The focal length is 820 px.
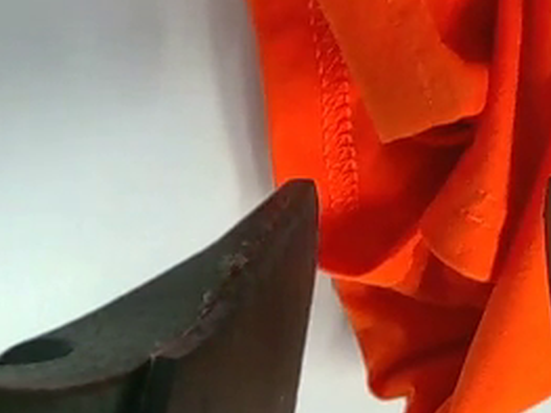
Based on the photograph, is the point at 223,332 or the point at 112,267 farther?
the point at 112,267

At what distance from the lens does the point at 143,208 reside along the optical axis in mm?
187

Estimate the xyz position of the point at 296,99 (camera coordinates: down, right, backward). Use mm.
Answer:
(-22, 4, -172)

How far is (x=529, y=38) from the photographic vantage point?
16.1cm

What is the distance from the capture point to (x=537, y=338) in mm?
191

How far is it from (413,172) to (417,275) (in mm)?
26

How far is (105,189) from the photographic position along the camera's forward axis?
18.1 centimetres

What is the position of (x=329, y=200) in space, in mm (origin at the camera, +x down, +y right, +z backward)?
(-2, 13, -189)

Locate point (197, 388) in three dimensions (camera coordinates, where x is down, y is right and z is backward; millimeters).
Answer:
(16, -7, -80)

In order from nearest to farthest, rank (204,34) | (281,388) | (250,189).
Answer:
(281,388) < (204,34) < (250,189)

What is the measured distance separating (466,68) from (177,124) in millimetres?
63

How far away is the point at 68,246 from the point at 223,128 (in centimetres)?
4.0

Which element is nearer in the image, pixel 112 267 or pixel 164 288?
pixel 164 288

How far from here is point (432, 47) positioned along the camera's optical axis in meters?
0.142

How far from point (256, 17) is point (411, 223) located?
0.210 feet

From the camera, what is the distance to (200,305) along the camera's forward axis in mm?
94

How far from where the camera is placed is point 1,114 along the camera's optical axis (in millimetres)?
164

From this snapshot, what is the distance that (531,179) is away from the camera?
0.173 meters

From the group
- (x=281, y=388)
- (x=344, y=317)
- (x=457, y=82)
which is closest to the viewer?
(x=281, y=388)

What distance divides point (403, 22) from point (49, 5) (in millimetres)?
66

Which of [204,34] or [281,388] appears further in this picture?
[204,34]

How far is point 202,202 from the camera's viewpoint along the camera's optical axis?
193 millimetres
